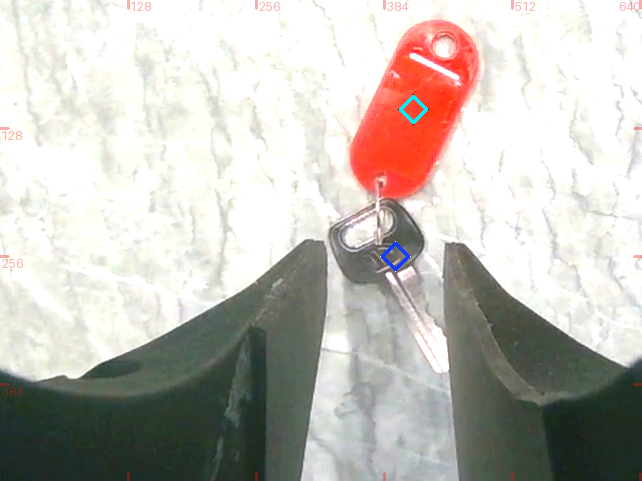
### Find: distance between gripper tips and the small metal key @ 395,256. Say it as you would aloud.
two centimetres

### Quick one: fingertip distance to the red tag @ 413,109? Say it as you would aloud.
four centimetres

